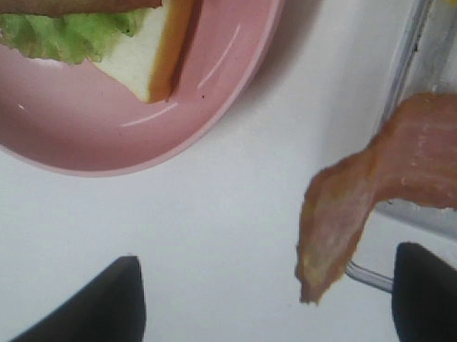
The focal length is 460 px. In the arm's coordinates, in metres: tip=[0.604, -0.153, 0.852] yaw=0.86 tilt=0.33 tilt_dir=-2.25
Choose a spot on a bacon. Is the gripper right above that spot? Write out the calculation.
Bacon: pixel (435, 154)
Going straight down, the gripper lands at: (327, 153)
Offset right in the picture ≈ 0.045 m
Offset up in the picture ≈ 0.009 m
Picture right, in the arm's axes = (cos(yaw), sin(yaw)) = (cos(0.86), sin(0.86)) = (0.652, 0.758)
Picture up, in the arm's axes = (-sin(yaw), cos(yaw)) = (-0.758, 0.652)
Move = offset right * picture right + offset up * picture up = 0.045 * (0.652, 0.758) + 0.009 * (-0.758, 0.652) = (0.023, 0.040) m
New position = tip + move = (0.604, -0.153) + (0.023, 0.040) = (0.627, -0.113) m
Length of the move = sqrt(0.023^2 + 0.040^2) = 0.046 m
Lined up (within 0.02 m)? 0.046 >= 0.02, so no
